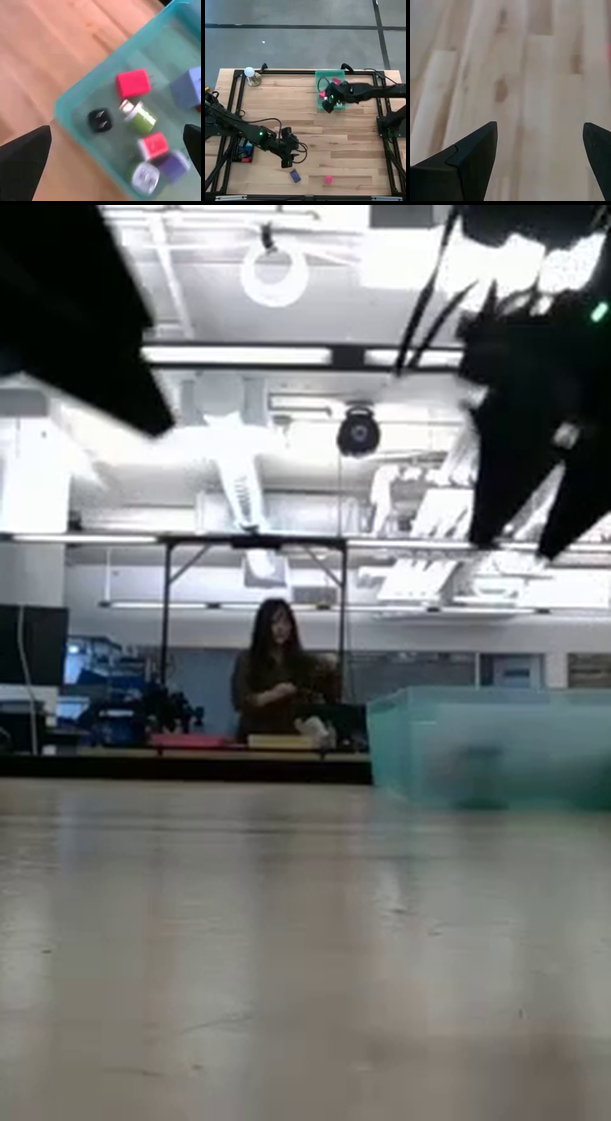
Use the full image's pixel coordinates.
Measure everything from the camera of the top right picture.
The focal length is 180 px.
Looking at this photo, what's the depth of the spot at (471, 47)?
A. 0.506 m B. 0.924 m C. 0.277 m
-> C
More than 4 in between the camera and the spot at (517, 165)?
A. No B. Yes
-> B
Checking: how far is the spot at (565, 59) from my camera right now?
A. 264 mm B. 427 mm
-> A
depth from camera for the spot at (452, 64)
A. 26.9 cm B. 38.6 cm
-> A
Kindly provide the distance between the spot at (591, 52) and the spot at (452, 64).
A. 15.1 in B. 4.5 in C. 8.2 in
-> C
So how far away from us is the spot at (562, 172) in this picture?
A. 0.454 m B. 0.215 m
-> B
